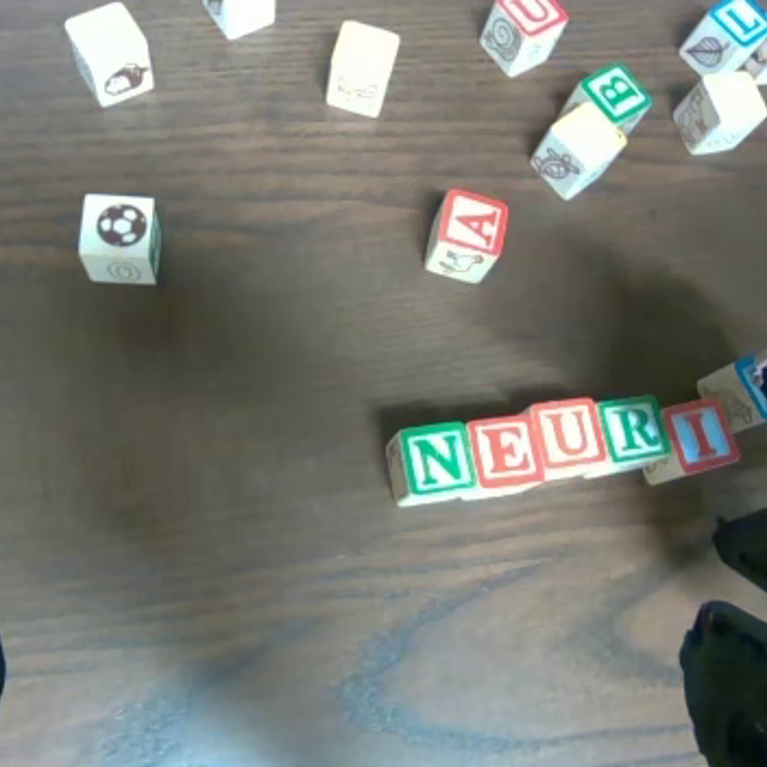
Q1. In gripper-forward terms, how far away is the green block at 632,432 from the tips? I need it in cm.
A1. 20.1 centimetres or so.

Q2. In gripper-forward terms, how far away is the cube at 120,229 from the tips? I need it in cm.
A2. 23.7 centimetres or so.

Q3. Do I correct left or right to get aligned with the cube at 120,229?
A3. The cube at 120,229? left.

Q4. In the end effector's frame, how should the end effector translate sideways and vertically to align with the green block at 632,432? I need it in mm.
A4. Go 130 millimetres right and 80 millimetres down.

